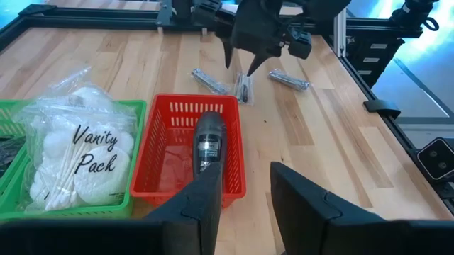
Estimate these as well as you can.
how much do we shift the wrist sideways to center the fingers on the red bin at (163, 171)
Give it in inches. Left 3.8 inches.
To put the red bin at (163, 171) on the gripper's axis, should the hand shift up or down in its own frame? Down.
